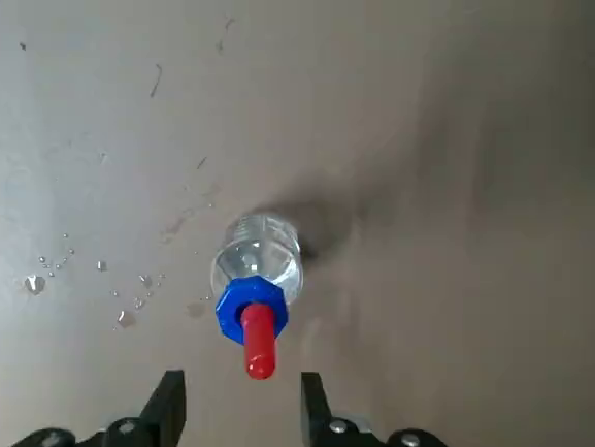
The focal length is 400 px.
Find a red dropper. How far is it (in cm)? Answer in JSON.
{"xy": [257, 319], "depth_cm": 18.4}
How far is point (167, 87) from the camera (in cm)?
26.0
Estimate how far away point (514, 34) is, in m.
0.25
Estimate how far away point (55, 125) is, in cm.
26.8
